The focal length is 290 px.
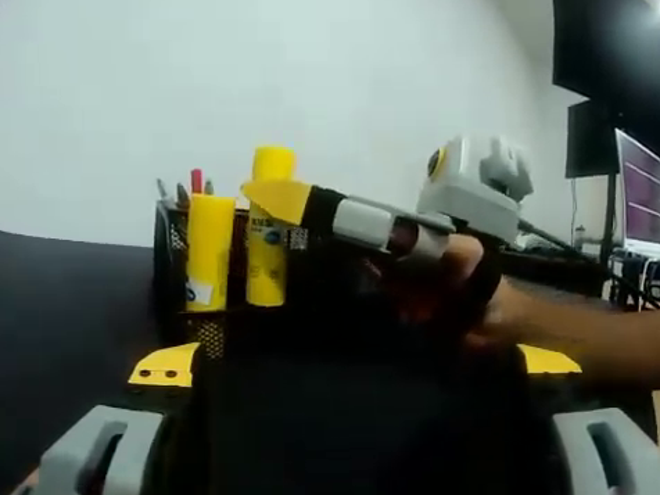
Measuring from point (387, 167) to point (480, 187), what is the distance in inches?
27.56

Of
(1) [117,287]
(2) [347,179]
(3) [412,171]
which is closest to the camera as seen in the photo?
(1) [117,287]

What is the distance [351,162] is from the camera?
2.490 ft

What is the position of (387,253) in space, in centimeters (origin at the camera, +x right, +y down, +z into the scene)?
(3.4, 0.3, 17.2)

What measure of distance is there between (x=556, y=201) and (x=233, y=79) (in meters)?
2.38

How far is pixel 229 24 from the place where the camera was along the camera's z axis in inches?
19.08

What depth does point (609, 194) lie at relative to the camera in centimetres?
59.7

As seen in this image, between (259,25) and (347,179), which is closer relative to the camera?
(259,25)

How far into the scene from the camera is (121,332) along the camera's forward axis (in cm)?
18.9

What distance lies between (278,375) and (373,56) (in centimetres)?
85.7

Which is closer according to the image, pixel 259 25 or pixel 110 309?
pixel 110 309

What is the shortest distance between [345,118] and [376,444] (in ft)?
2.43

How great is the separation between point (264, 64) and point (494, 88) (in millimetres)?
1218

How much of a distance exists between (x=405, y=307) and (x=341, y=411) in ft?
0.31

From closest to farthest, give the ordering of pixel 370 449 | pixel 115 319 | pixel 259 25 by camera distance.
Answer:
pixel 370 449, pixel 115 319, pixel 259 25

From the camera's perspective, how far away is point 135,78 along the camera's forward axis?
0.41 meters

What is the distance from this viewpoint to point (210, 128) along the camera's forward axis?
53.1 cm

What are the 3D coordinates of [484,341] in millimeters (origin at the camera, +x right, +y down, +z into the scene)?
(108, 70, 184)

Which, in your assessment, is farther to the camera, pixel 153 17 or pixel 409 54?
pixel 409 54

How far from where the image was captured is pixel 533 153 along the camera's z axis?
1558 mm

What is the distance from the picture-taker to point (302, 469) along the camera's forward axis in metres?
0.10

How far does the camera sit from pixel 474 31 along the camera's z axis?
1.02 metres

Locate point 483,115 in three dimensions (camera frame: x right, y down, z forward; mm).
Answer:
(698, -597, 1125)
